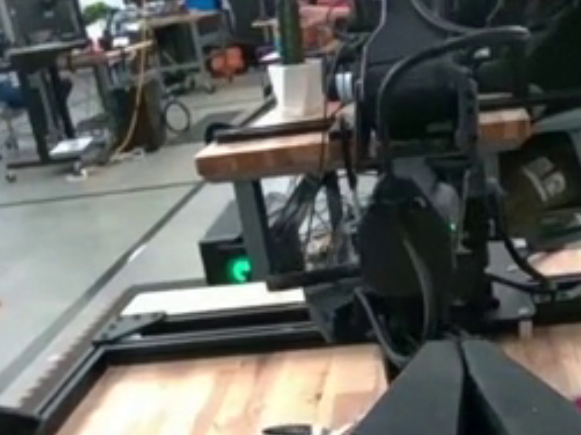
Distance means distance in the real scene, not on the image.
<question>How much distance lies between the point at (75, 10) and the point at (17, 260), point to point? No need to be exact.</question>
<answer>2.2 meters</answer>
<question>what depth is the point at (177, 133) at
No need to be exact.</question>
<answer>5.6 meters</answer>
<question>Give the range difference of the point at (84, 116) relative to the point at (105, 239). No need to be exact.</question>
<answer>1.9 meters</answer>
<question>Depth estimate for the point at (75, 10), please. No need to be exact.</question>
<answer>5.3 meters</answer>
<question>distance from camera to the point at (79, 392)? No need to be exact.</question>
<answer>0.7 meters</answer>
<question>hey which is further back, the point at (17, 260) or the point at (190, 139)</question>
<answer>The point at (190, 139)</answer>
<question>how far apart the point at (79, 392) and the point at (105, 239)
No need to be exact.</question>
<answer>3.2 meters</answer>
